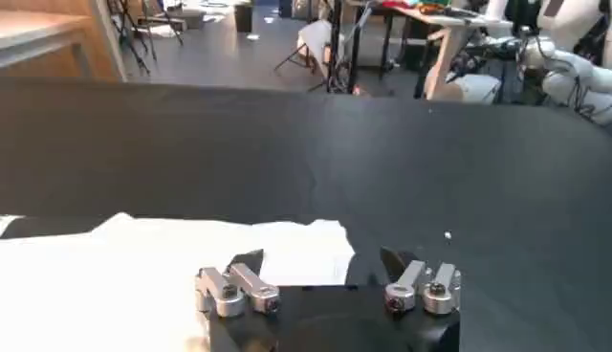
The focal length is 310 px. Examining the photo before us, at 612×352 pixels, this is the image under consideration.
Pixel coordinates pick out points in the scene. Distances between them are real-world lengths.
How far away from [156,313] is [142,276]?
3.4 centimetres

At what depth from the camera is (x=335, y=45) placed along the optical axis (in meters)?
2.185

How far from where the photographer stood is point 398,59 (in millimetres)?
3821

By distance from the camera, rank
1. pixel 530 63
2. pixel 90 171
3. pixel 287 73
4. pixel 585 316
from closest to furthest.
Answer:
pixel 585 316 < pixel 90 171 < pixel 530 63 < pixel 287 73

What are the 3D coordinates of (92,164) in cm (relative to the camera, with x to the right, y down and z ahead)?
(-22.8, -1.7, 32.6)

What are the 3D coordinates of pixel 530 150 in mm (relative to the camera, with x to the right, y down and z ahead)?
(285, -38, 396)

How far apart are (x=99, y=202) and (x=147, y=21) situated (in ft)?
16.578

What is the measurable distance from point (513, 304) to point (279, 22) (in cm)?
631.6

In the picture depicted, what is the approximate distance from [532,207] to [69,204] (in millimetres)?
435

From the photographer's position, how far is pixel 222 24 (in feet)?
17.492

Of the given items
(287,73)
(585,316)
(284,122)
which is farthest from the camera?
(287,73)

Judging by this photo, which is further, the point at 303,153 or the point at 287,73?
the point at 287,73

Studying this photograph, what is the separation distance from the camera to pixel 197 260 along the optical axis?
23.0 cm

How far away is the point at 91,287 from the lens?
0.208m

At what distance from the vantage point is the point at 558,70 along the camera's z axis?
52.54 inches

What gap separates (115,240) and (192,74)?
3342 millimetres

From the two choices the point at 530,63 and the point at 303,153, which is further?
the point at 530,63

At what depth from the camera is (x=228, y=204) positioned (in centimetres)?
28.5

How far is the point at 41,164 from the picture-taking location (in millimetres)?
322

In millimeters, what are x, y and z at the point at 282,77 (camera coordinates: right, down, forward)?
(-263, -1063, 3213)

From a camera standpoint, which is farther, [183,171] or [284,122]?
[284,122]

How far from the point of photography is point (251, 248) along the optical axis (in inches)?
9.55

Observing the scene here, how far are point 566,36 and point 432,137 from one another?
1579 millimetres
